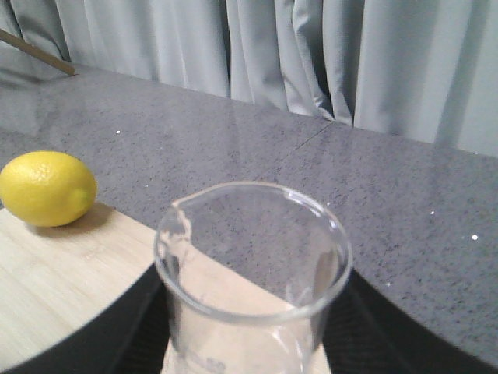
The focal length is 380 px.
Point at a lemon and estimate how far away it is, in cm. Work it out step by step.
Position in the image: (47, 186)
Opposite edges: (48, 150), (48, 226)
Apparent span = 226 − 150 = 76 px
True span ≈ 6.3 cm
Depth = focal length × true span / apparent span = 380 × 6.3 / 76 = 31.5 cm
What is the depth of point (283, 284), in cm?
12.9
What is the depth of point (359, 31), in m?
0.483
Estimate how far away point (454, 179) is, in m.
0.409
